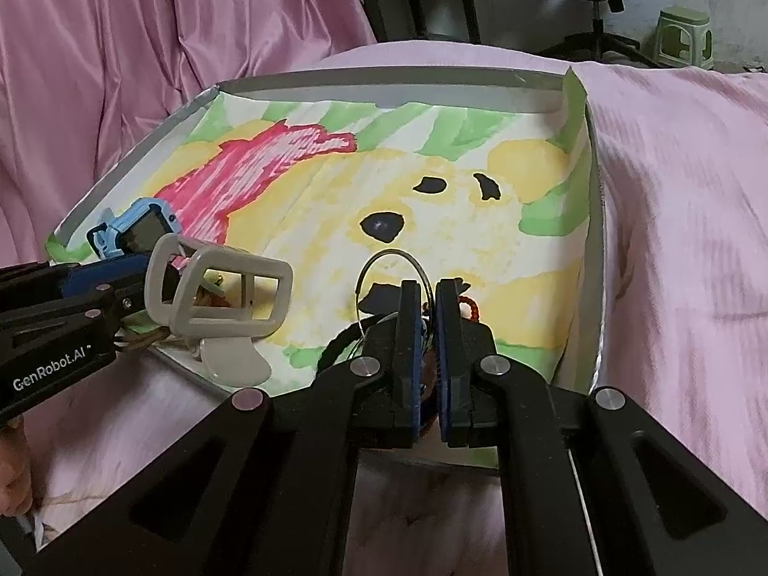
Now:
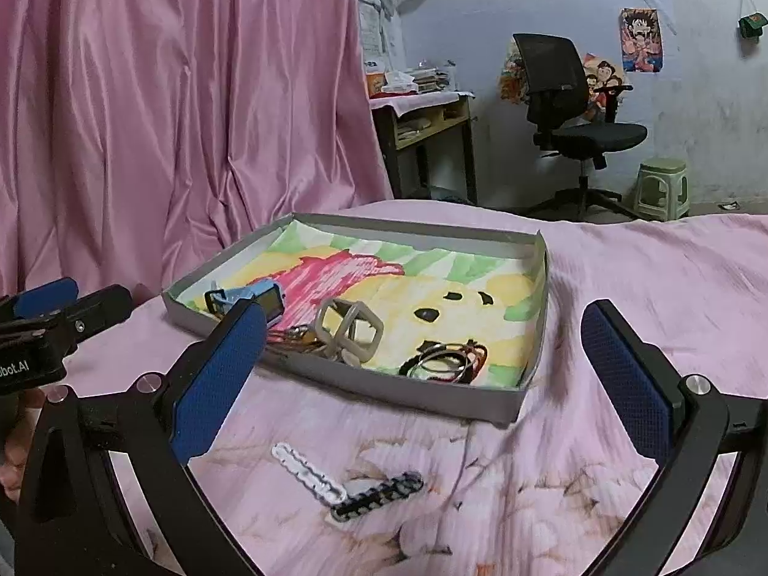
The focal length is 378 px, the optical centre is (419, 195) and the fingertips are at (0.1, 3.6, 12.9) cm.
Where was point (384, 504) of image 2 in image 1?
out of view
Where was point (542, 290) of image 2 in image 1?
[588, 175]
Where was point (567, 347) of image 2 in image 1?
[644, 295]
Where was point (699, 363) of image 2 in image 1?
out of view
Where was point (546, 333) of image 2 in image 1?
[605, 267]
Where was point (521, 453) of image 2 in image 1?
out of view
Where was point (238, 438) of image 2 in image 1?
[103, 480]
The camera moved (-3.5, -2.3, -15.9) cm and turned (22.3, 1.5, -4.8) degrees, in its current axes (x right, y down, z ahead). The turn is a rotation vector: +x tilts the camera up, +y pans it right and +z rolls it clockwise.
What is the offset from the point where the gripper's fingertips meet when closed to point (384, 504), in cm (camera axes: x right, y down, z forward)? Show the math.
In image 1: out of view, so can't triangulate
Estimated depth: about 15.5 cm
Right of the camera: about -2.0 cm
Down from the camera: about 17.0 cm
Offset = (right, down, depth) - fingertips = (-2.0, 17.0, 15.5) - (0.1, 3.6, 12.9) = (-2.1, 13.4, 2.6) cm
Is that point where the fingertips would close? no
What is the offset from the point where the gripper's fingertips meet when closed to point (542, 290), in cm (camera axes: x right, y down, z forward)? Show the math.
In image 1: (588, 175)
Lens distortion: too large to triangulate
Estimated depth: about 32.3 cm
Right of the camera: about 11.1 cm
Down from the camera: about 8.7 cm
Offset = (right, down, depth) - fingertips = (11.1, 8.7, 32.3) - (0.1, 3.6, 12.9) = (11.0, 5.1, 19.4) cm
Is that point where the fingertips would close? no
